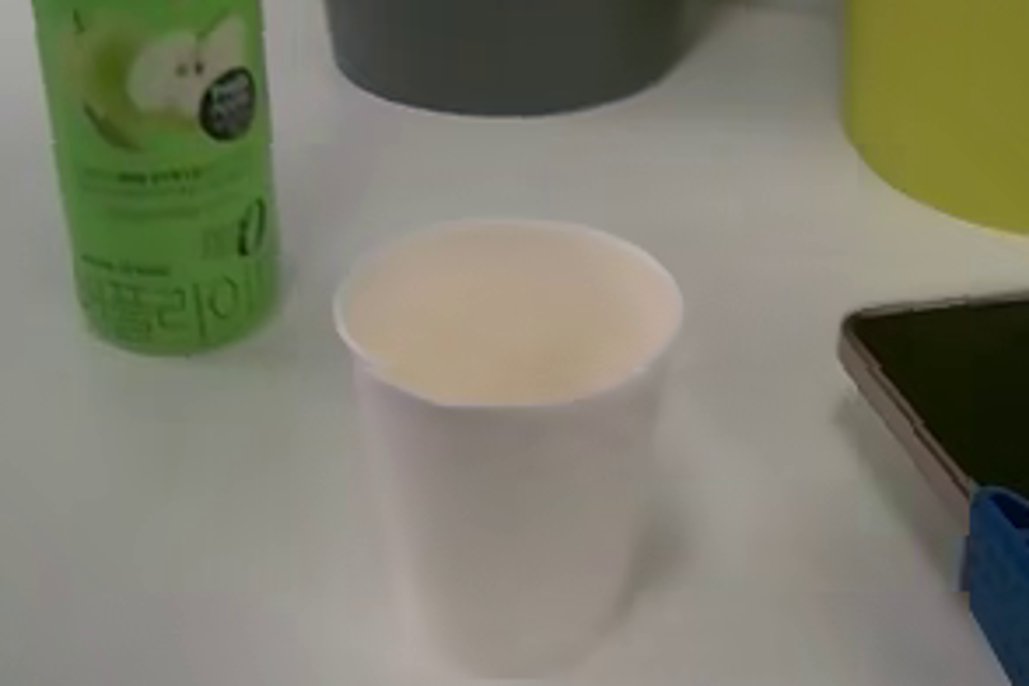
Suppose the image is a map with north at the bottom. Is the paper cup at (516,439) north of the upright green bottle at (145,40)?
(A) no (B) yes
B

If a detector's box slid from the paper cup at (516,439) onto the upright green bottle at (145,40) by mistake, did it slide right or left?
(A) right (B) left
B

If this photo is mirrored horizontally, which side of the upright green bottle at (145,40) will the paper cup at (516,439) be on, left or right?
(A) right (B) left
B

